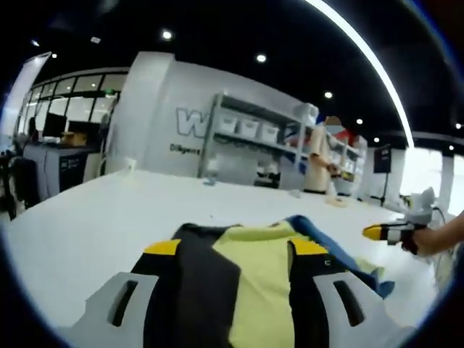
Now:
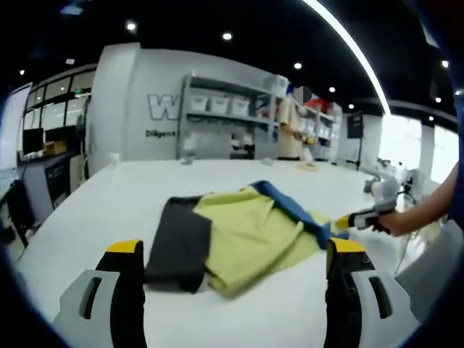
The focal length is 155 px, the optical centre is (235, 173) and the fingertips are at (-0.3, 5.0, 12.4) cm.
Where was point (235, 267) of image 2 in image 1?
[267, 337]
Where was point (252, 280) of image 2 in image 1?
out of view
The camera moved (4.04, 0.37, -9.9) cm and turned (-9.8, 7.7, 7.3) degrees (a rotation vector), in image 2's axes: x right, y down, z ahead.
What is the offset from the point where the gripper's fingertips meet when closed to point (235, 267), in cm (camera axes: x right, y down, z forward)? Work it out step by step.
In image 1: (267, 337)
Lens distortion: too large to triangulate
Depth ≈ 20.4 cm
Right of the camera ≈ 0.1 cm
Down from the camera ≈ 14.3 cm
Offset = (right, down, depth) - fingertips = (0.1, 14.3, 20.4) - (-0.3, 5.0, 12.4) = (0.4, 9.3, 8.0) cm
Between the fingers? no
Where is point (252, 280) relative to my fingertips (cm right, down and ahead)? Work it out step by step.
In image 1: out of view, so can't triangulate
Depth ≈ 19.0 cm
Right of the camera ≈ 2.5 cm
Down from the camera ≈ 15.8 cm
Offset = (right, down, depth) - fingertips = (2.5, 15.8, 19.0) - (-0.3, 5.0, 12.4) = (2.8, 10.8, 6.6) cm
Between the fingers? no
